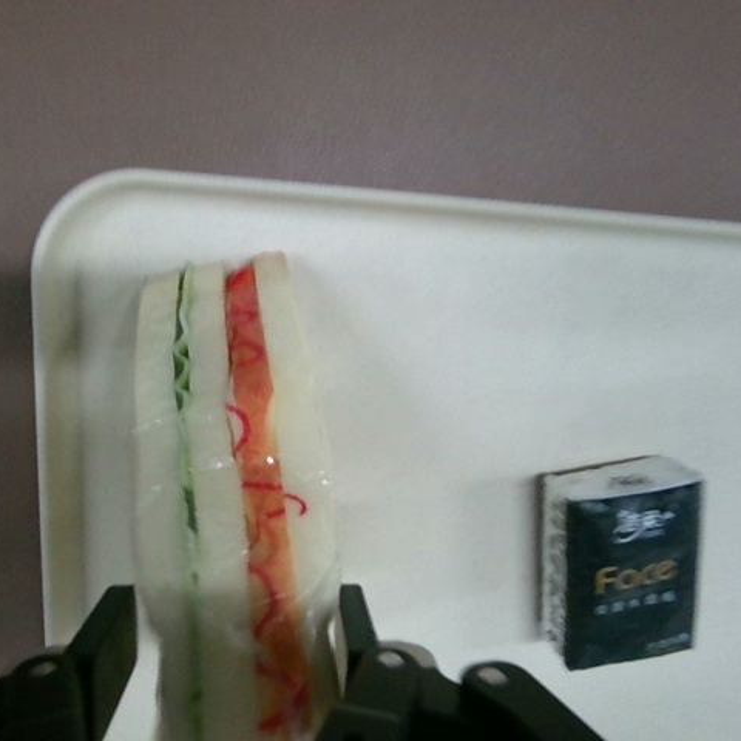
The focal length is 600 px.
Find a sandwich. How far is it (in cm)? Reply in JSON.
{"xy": [232, 511], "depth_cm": 13.0}
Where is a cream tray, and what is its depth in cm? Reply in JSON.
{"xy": [466, 341], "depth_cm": 22.4}
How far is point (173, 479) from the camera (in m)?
0.13
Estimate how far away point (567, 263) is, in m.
0.22
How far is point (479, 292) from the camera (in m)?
0.22
